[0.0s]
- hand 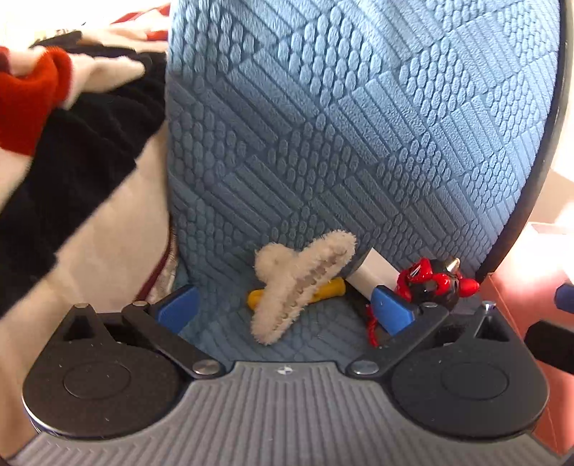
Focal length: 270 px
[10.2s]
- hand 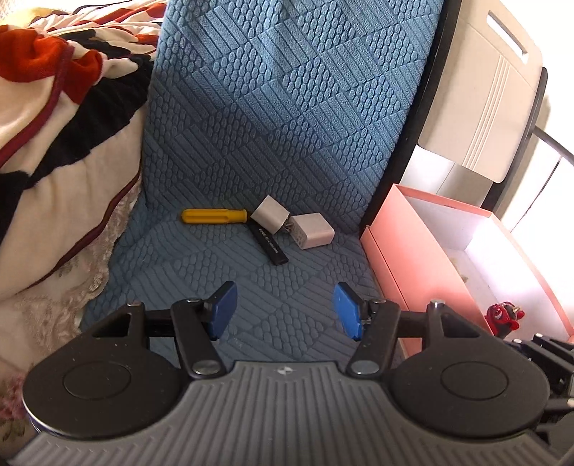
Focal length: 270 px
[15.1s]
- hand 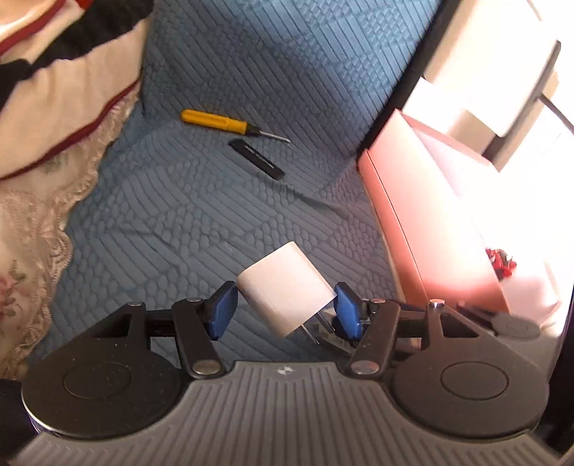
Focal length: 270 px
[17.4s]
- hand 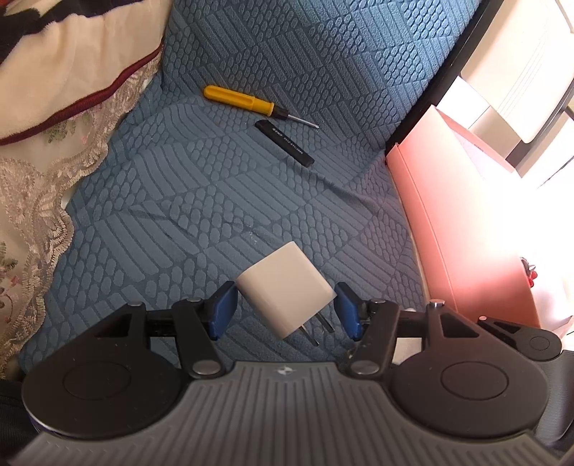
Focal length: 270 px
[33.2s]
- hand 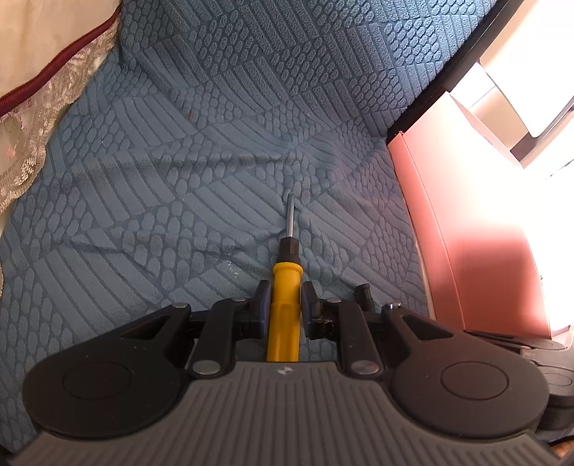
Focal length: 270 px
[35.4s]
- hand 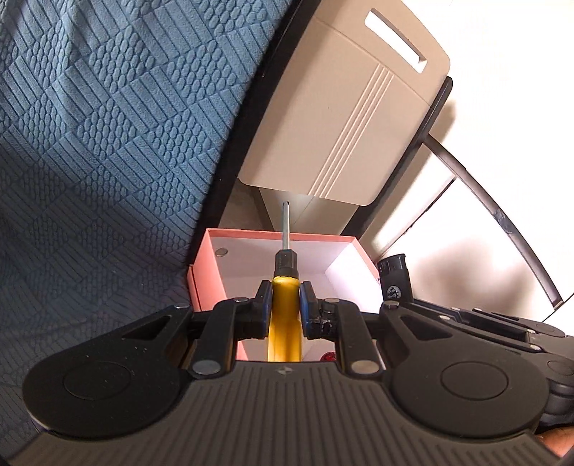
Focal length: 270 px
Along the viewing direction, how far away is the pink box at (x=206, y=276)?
35 centimeters
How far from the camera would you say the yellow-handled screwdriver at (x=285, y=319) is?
13 centimeters
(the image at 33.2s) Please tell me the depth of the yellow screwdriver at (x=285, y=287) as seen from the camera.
14 centimeters
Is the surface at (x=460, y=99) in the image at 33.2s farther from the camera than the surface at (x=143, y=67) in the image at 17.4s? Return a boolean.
true
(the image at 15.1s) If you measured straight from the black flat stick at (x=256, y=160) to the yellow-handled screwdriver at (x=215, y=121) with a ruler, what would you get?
9 centimeters
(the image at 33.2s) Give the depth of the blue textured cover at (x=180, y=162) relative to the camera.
19 centimeters
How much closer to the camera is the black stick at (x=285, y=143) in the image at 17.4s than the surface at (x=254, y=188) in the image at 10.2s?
9 centimeters
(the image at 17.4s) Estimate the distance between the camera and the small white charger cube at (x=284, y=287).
13 centimeters
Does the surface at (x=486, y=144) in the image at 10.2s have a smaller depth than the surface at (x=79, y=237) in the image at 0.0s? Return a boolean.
false
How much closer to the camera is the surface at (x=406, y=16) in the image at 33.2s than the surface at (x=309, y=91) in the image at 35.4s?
11 centimeters
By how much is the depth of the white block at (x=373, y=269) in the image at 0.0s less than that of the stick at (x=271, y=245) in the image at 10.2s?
13 centimeters
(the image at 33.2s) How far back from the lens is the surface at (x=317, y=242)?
22 centimeters
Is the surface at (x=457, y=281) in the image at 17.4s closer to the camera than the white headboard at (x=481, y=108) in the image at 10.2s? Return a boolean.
true
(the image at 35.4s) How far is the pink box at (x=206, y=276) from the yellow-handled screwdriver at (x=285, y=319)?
25 centimeters
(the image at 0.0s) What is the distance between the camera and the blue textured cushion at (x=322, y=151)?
21 centimeters
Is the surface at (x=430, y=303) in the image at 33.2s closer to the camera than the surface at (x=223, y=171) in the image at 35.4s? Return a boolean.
true
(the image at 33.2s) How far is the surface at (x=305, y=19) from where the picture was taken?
22 centimeters
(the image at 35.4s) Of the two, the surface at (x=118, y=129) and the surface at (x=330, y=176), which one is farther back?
the surface at (x=330, y=176)
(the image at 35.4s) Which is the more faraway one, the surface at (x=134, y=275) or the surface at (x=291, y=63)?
the surface at (x=134, y=275)
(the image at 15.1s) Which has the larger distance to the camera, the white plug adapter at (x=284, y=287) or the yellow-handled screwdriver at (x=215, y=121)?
the yellow-handled screwdriver
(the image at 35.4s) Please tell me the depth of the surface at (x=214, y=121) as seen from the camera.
29 centimeters
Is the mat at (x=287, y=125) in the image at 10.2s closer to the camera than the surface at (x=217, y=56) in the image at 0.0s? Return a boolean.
false
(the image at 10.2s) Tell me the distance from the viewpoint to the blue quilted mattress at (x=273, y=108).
34 centimeters
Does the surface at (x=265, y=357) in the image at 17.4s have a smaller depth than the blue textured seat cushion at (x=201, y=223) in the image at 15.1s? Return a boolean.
true
